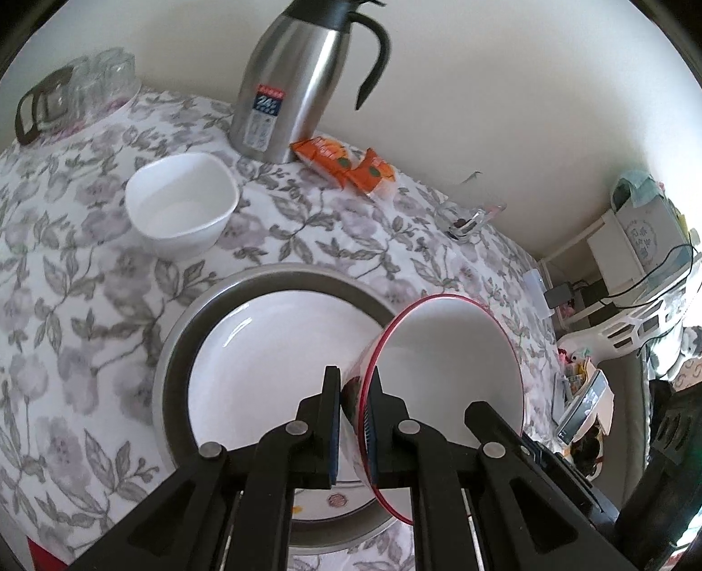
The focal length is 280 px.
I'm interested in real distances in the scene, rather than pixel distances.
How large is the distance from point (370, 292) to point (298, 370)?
9.6 cm

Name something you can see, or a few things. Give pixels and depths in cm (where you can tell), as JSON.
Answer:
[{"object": "rack", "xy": [73, 94]}, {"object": "big grey-rimmed plate", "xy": [200, 309], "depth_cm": 18.3}, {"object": "small white squarish bowl", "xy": [182, 205], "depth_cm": 26.6}, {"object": "red-rimmed bowl", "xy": [453, 368], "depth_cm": 16.0}]

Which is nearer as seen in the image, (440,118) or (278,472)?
(278,472)

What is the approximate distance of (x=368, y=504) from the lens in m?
0.159

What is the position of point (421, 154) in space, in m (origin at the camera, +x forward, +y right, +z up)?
(0.503, 0.142, 0.265)

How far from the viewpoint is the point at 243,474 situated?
60 millimetres

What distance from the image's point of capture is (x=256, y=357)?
21.3cm

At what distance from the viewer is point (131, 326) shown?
194 millimetres

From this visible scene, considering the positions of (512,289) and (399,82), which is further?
(512,289)

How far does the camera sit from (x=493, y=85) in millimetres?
355

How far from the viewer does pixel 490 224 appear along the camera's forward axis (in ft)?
1.929

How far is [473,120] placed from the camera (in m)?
0.423

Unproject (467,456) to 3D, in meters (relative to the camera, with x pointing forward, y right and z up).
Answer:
(0.066, 0.035, -0.051)

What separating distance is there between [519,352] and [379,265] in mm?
310

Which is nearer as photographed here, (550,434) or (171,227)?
(171,227)

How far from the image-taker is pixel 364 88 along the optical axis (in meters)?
0.289

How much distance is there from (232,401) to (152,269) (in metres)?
0.156

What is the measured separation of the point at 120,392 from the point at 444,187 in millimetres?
641
